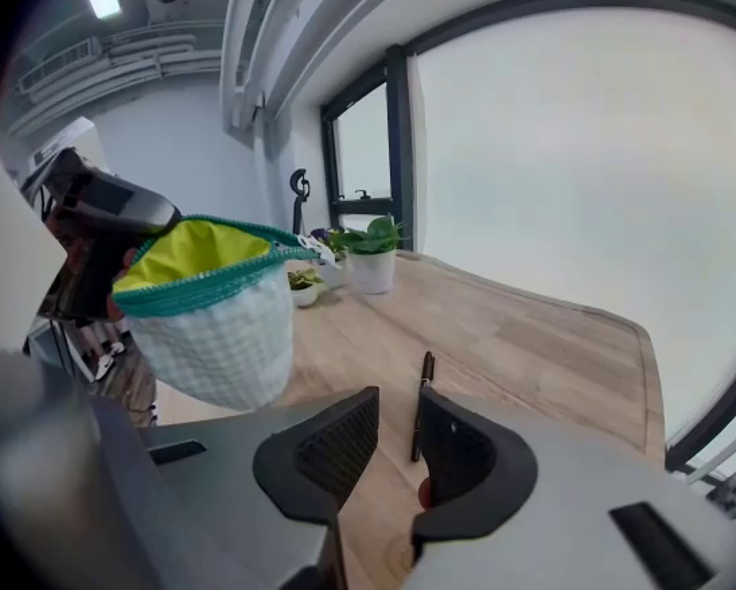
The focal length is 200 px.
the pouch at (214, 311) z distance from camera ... 0.098 metres
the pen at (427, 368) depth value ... 0.242 metres
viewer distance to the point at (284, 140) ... 1.541 metres
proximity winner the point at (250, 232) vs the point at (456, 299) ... the point at (250, 232)
